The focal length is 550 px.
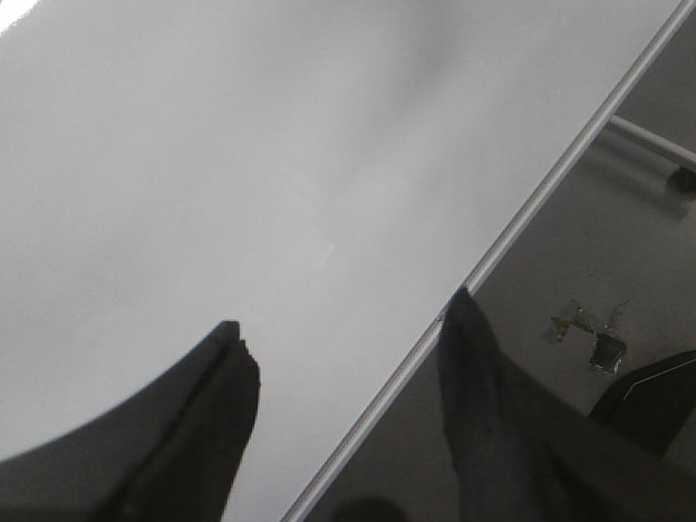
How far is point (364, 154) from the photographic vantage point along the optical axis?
358 mm

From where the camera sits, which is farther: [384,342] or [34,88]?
[384,342]

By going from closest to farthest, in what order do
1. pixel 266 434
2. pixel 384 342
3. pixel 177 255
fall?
pixel 177 255, pixel 266 434, pixel 384 342

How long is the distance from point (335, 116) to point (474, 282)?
7.57 inches

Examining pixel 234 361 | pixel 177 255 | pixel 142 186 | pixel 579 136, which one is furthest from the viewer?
pixel 579 136

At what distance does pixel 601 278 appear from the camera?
3.809ft

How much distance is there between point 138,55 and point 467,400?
0.24 meters

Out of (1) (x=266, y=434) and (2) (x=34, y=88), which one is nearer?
(2) (x=34, y=88)

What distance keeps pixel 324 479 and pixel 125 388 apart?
17.6cm

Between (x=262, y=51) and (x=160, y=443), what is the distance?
270 mm

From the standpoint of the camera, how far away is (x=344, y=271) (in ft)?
1.24

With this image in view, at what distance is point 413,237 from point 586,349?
0.86 metres

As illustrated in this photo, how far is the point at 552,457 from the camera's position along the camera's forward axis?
73 millimetres

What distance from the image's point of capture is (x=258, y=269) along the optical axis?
0.34m

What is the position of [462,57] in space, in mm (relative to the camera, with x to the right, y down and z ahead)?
(79, -141, 375)

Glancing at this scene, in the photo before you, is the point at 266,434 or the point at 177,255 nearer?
the point at 177,255

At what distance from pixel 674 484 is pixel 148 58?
0.919 ft

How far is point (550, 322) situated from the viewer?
1149 millimetres

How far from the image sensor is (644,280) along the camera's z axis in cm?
114.8

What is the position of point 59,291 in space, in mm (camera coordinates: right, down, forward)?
(-148, 16, 284)

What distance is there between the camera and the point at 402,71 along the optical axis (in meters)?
0.35

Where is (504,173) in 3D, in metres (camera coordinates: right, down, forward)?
(0.125, -0.070, 0.433)

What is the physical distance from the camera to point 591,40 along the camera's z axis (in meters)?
0.44
